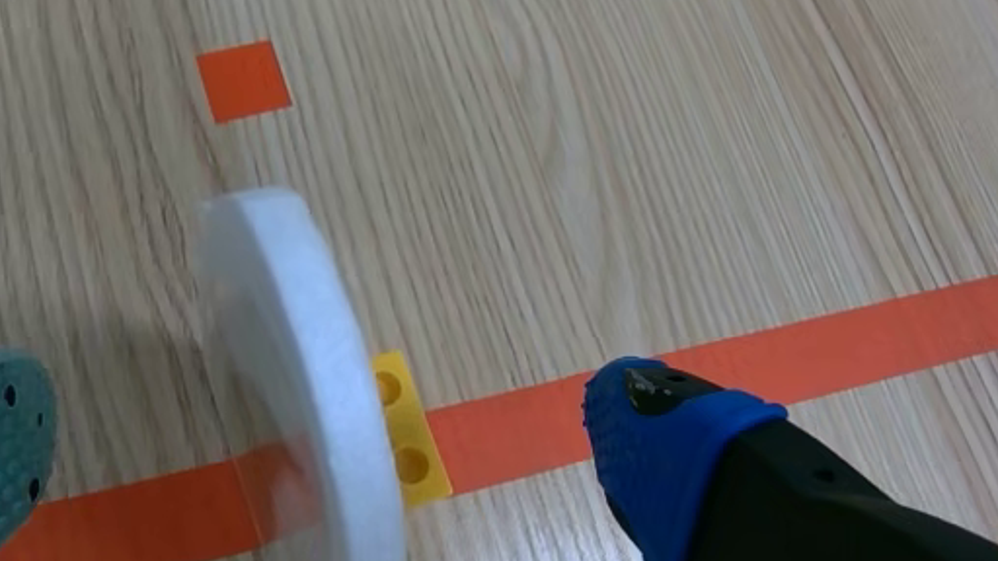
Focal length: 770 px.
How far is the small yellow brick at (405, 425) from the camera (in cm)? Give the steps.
Real size ~ 3.1 cm
Opposite edges: (381, 353), (430, 499)
Size in the image = sqrt((430 - 381)**2 + (499 - 353)**2) = 154 px
Distance from the camera = focal length * real size / size in the image = 770 * 3.1 / 154 = 15.5 cm
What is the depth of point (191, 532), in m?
0.16
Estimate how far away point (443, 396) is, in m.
0.18
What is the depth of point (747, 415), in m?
0.09
